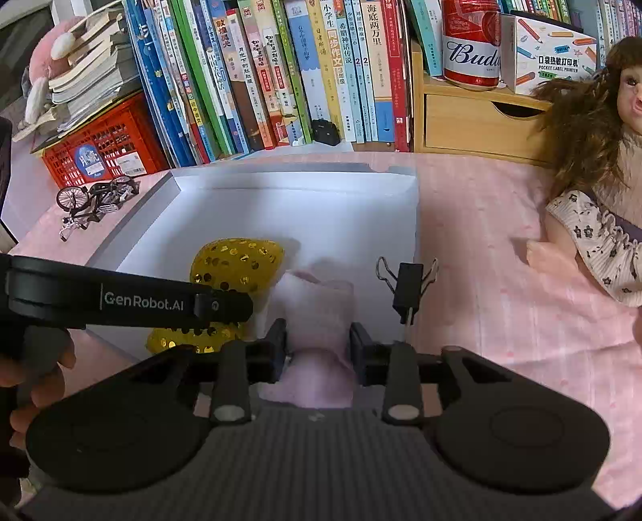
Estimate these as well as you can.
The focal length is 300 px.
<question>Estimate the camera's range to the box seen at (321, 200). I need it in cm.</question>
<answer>28.9</answer>
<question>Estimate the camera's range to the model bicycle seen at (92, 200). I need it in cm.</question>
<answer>40.3</answer>
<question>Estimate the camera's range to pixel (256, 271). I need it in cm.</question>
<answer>20.4</answer>
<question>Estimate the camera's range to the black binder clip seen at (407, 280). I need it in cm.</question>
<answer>17.1</answer>
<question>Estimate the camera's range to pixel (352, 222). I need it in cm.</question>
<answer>26.1</answer>
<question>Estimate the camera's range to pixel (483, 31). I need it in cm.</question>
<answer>20.0</answer>
